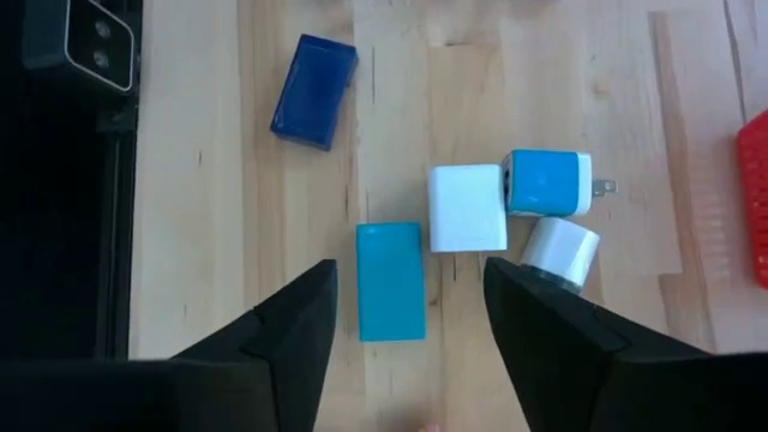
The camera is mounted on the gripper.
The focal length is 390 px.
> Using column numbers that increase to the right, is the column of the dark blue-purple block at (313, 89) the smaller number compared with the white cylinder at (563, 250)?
yes
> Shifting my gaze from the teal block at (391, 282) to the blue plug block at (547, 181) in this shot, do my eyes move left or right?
right
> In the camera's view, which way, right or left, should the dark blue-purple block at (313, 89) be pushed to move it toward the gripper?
right
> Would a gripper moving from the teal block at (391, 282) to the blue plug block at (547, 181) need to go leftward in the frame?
no
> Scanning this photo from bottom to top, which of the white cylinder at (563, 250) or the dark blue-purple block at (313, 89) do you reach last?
the dark blue-purple block
